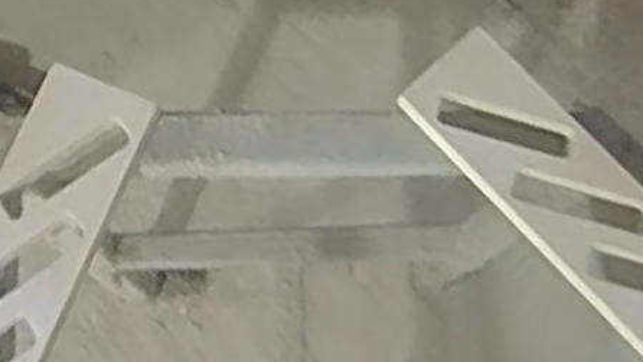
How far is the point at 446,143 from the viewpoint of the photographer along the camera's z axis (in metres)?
0.364

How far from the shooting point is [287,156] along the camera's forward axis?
368 millimetres

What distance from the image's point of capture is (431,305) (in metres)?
0.833

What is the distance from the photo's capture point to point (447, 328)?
832 mm

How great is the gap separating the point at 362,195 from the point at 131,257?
25.9 cm

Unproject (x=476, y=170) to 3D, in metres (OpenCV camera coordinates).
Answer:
(0.054, -0.004, 0.361)

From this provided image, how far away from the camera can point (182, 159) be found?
0.363 meters

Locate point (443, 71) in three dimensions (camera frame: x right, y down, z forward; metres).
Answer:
(0.043, -0.039, 0.365)

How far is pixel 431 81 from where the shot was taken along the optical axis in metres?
0.365

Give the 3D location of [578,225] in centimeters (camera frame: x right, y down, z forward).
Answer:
(8.9, 1.5, 36.1)

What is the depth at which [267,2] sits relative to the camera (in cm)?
88.9

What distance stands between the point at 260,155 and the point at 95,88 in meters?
0.062

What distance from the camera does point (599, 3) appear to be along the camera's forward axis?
2.597 ft

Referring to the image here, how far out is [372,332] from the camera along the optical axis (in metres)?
0.822

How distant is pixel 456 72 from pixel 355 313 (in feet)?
1.581

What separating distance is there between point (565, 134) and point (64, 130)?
0.575 feet
